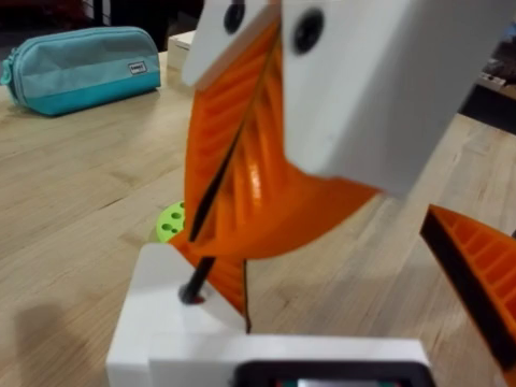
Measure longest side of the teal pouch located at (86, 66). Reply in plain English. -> My estimate is 22.3 cm.
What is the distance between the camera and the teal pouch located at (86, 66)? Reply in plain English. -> It's 53.5 cm away.
